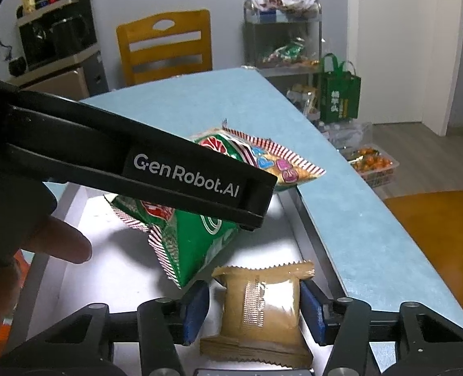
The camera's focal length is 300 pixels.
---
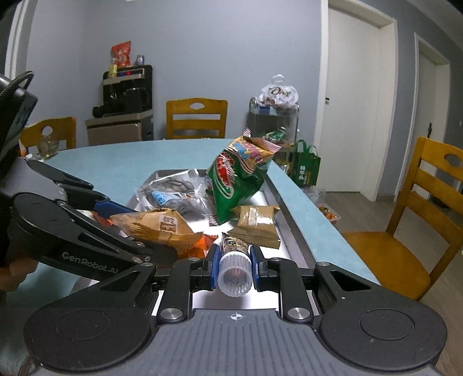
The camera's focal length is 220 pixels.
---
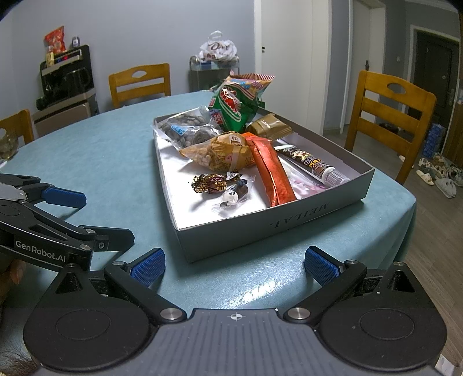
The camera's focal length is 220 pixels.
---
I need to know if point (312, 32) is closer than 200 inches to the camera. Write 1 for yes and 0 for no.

1

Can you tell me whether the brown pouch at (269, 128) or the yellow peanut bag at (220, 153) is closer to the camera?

the yellow peanut bag

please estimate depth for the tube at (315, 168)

8.8 inches

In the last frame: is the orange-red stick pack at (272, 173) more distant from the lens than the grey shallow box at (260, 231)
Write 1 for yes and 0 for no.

1

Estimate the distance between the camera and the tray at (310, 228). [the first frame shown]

7.2 inches

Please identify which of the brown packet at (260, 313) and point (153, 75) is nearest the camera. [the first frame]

the brown packet at (260, 313)

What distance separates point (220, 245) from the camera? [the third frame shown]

6.1 inches

